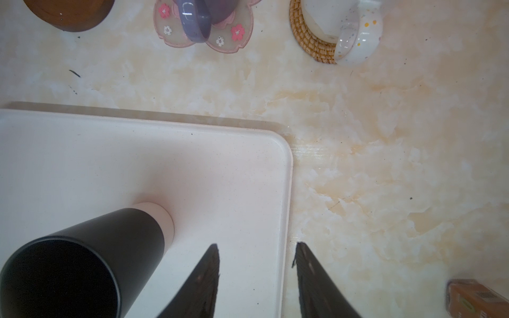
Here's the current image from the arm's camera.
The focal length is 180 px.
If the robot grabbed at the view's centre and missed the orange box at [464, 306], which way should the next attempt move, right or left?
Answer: Right.
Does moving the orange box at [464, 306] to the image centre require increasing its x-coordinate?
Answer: No.
